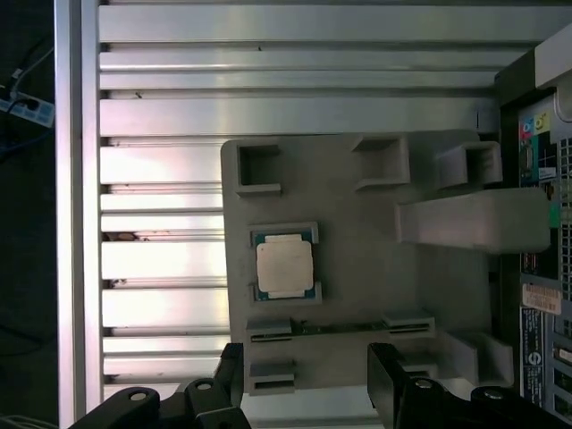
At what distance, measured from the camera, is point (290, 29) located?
0.299m

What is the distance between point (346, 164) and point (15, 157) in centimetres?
120.6

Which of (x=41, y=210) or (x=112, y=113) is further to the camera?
(x=41, y=210)

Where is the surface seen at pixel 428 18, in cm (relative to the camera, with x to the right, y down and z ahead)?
(12.4, -17.3, 30.1)

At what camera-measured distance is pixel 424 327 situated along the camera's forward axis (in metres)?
0.270

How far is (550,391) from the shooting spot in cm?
27.6

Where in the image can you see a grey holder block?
(357, 268)

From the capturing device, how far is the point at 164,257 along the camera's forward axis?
0.294 meters

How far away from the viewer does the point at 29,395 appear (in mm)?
1103

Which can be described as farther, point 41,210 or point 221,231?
point 41,210

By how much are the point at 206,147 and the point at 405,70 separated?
182mm

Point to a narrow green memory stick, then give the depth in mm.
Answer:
(338,327), 285 mm

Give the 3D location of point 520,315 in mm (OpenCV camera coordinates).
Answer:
(190, 77, 282)

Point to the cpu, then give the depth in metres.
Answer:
(283,268), 0.275 metres

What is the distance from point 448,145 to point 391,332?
0.160 m

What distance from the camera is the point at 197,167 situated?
29.5cm

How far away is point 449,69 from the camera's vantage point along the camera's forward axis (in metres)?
0.302

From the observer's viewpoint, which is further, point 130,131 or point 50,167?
point 50,167

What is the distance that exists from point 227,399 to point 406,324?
8.07 inches

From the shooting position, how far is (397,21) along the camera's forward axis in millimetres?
301
